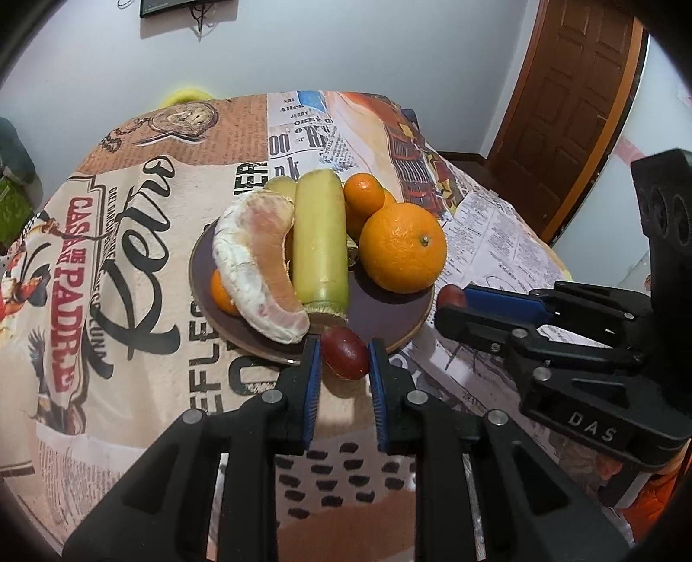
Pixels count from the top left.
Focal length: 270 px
How far off is the surface at [308, 218] from whoever took this picture (cm)? A rough figure will do. Don't use digits.
Answer:
seventeen centimetres
Compute the depth of the surface at [349, 374] in camera coordinates. Give it in cm. A rough figure will do. Don't use digits.
Answer:
twelve centimetres
The surface at [376, 157] nearer to the lens than the surface at [408, 266]? Write 1 for yes and 0 for no.
Answer:
0
What's the distance from my viewpoint to the surface at [149, 165] (cm)? A rough figure will do. Don't use digits.
Answer:
twenty-five centimetres
Distance of the surface at [267, 85] from the lens (cm)? A rough figure will do. Don't use digits.
Answer:
ninety-three centimetres
Determine the distance from the surface at [349, 374] to the surface at [149, 165]. Give it in cm. A rough figure will do. Don't use digits.
Answer:
thirty-five centimetres
What's the depth to the surface at [552, 247] (cm)? A rough figure will do. Don't use digits.
Answer:
one hundred three centimetres
